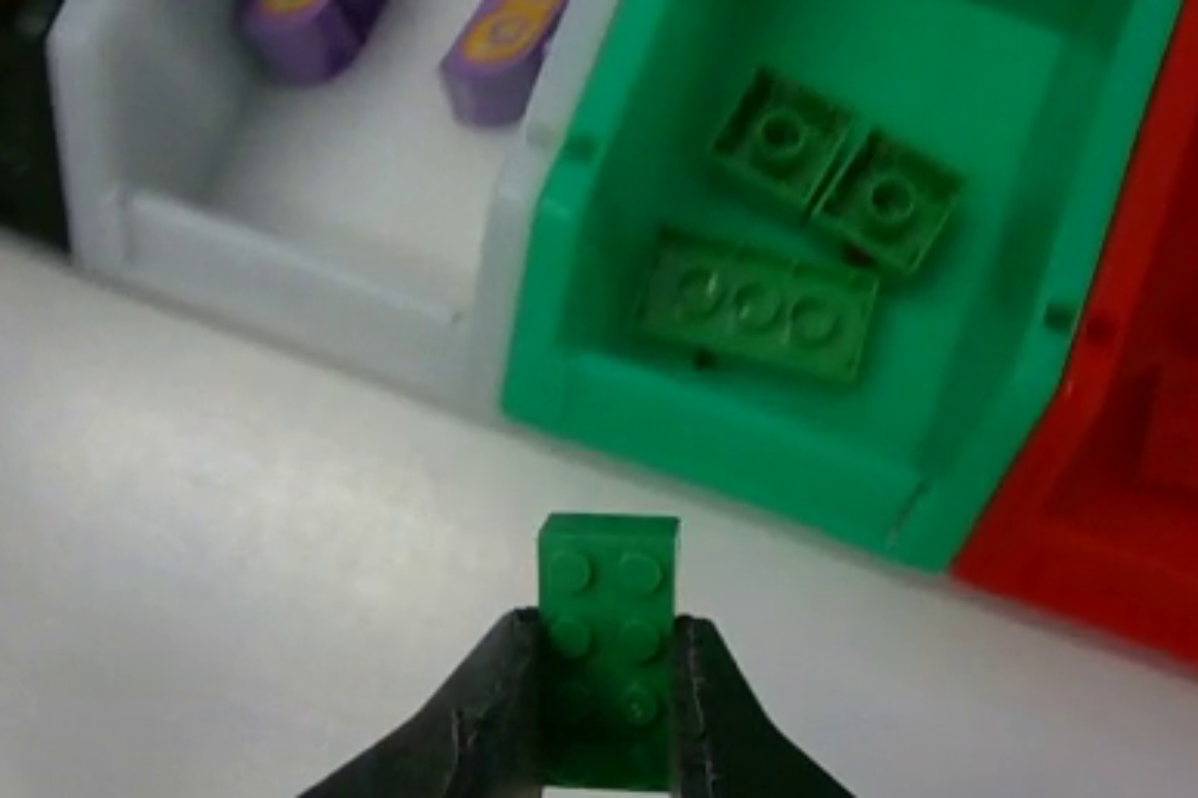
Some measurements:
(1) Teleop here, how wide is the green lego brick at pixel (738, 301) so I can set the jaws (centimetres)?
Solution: ~2.9 centimeters.
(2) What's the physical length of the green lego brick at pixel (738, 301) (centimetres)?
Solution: ~6.1 centimeters.
